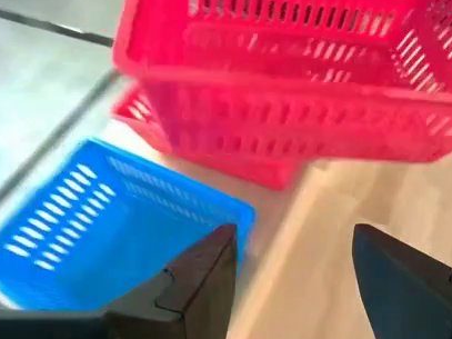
Q1. Is the red basket at 268,171 sitting left or right of the fingertips?
A1. left

Q2. How far in the gripper's pointing direction does the red basket at 268,171 lie beyond the fingertips?
A2. 0.16 m

